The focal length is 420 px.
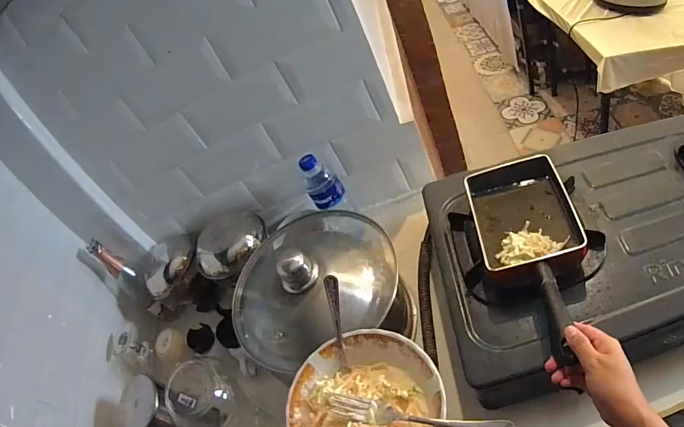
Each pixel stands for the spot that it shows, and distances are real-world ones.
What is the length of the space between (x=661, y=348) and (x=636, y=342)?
1.84 inches

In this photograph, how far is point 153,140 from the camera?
76.1 cm

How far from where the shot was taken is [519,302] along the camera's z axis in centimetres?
52.8

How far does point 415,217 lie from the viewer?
840 millimetres

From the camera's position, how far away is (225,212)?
87.6 centimetres

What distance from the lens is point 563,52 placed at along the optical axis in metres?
2.127

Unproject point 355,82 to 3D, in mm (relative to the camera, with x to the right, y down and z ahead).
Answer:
(17, -228, 708)

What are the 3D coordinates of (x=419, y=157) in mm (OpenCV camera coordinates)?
(154, -115, 836)

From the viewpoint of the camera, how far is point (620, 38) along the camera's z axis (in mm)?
1264

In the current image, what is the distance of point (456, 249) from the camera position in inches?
24.24

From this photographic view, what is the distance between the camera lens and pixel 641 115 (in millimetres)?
1852

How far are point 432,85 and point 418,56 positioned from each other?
15.4cm

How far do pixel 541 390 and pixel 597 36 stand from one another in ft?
4.864

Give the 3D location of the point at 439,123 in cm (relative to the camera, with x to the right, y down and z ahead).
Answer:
(40.6, -39.0, 172.9)

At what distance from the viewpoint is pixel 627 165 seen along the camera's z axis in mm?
580
